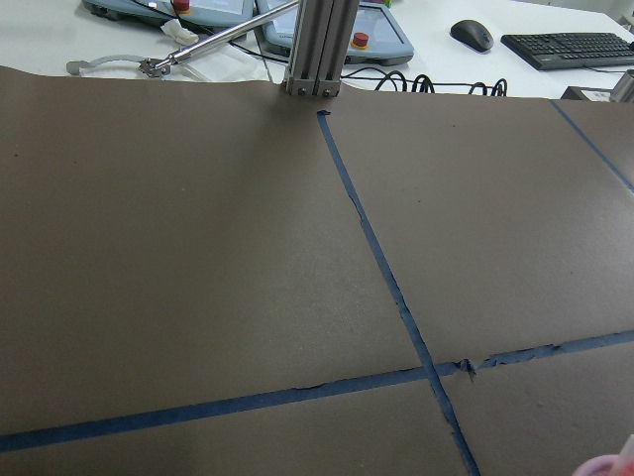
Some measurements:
Checking: how far is the surface at [503, 418] from my camera right now? Reply in plain English. -> The estimated depth of the surface at [503, 418] from the camera is 35 centimetres.
Distance of the surface at [97, 396] from the lens? Reply in plain English. -> The camera is separated from the surface at [97, 396] by 30 centimetres.
Please determine how far apart the surface at [97, 396] and the surface at [503, 418] are. Reply in plain English. -> The distance separating the surface at [97, 396] and the surface at [503, 418] is roughly 29 centimetres.
Report the depth value at the surface at [165, 168]. Reply in plain English. -> The z-distance from the camera to the surface at [165, 168] is 45 centimetres.
From where this photo was taken, how far away is the surface at [488, 427]? Reply in plain English. -> Relative to the camera, the surface at [488, 427] sits at a depth of 34 centimetres.
